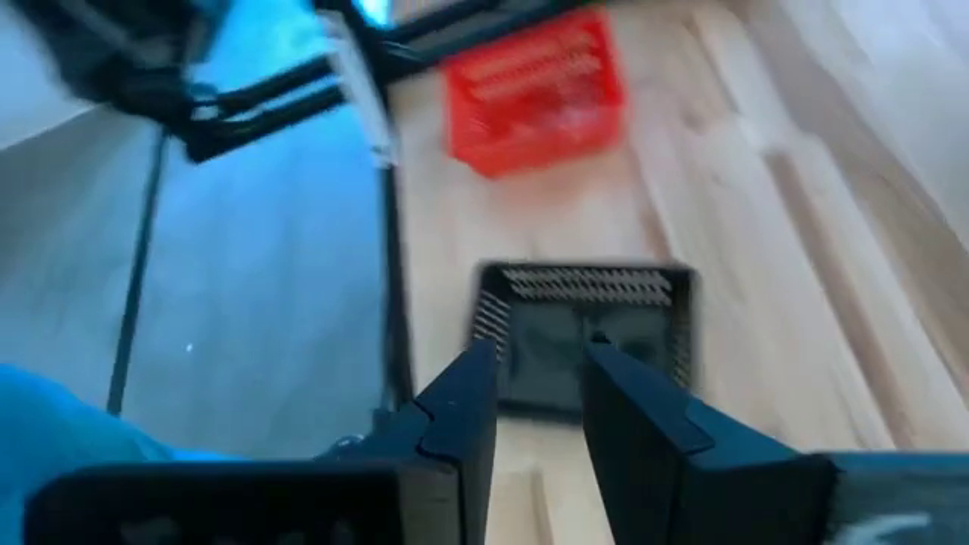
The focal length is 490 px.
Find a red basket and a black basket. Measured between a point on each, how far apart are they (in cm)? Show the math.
Red basket: at (536, 96), depth ~ 47.0 cm
Black basket: at (547, 305), depth ~ 38.9 cm
Gap across the image ~ 19.5 cm
Depth gap = 47.0 - 38.9 = 8.1 cm
Distance = sqrt(gap across the image**2 + depth gap**2) = sqrt(19.5**2 + 8.1**2) = 21.1 cm
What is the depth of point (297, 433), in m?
1.320
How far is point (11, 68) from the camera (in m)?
2.115
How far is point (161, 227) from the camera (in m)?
1.815
